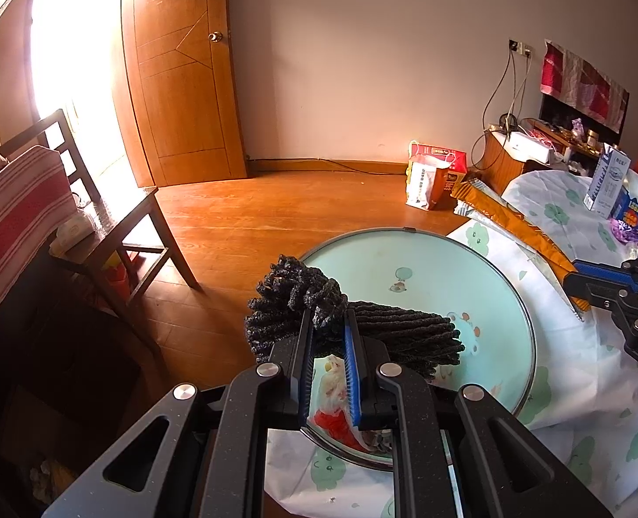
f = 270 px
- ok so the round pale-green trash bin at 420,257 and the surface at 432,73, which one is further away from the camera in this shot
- the surface at 432,73
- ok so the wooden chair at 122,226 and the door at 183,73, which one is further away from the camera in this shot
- the door
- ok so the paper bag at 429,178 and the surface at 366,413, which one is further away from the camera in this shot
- the paper bag at 429,178
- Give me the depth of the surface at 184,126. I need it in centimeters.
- 145.7 cm
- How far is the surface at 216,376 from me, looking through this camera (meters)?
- 0.765 m
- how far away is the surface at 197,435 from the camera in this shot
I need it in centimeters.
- 5.7 cm
